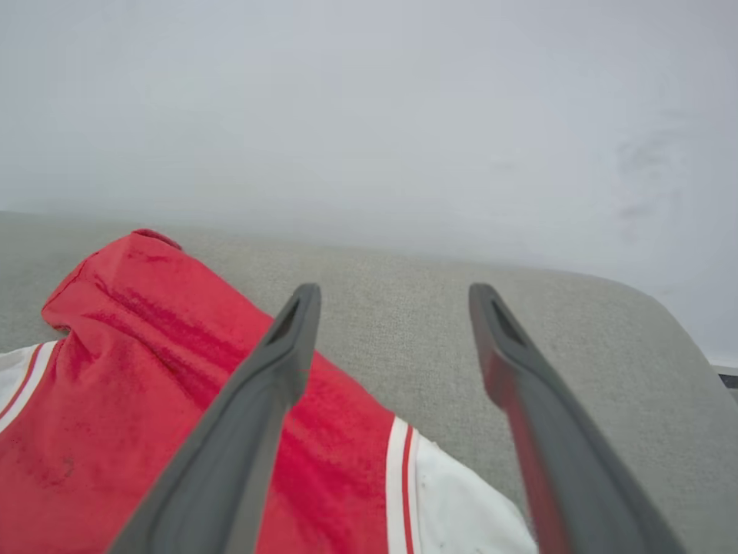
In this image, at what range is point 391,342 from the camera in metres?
0.334

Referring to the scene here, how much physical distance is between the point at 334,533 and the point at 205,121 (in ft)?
1.891

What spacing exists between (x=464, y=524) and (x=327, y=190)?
1.650 ft

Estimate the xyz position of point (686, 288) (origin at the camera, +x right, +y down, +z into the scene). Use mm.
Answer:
(547, 21, 605)

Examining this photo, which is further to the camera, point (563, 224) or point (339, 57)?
point (563, 224)

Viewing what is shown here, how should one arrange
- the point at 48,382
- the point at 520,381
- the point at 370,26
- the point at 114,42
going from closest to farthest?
the point at 520,381 → the point at 48,382 → the point at 370,26 → the point at 114,42

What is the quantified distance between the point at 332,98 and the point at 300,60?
0.063 m

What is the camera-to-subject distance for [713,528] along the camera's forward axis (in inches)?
8.74

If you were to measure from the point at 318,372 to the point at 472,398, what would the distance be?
0.122 meters

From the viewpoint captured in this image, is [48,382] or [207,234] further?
[207,234]

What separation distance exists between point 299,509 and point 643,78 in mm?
595

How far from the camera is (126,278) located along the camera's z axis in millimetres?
342

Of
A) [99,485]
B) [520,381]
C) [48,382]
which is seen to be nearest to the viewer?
[520,381]

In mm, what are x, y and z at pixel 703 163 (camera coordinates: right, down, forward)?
(471, -160, 488)

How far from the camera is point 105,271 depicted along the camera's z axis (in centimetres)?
35.9

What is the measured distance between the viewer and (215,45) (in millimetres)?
512

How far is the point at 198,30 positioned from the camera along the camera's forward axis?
0.504 meters

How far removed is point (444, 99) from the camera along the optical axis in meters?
0.501

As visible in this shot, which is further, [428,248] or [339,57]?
[428,248]

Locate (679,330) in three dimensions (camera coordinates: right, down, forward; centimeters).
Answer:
(34.2, 5.9, 38.7)

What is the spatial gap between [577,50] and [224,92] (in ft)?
1.574

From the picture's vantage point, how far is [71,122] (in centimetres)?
62.1

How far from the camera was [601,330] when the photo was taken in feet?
1.193
